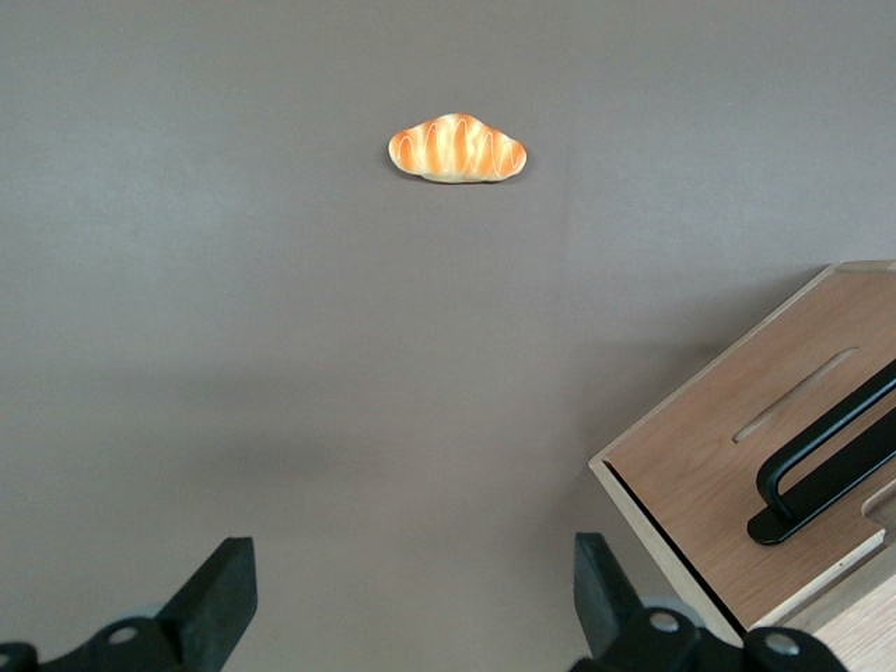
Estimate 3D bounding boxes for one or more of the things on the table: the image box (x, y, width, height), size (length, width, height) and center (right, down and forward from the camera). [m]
orange croissant: [388, 113, 138, 70]; [0.130, 0.062, 0.033]; [0.009, -0.183, 0.536] m

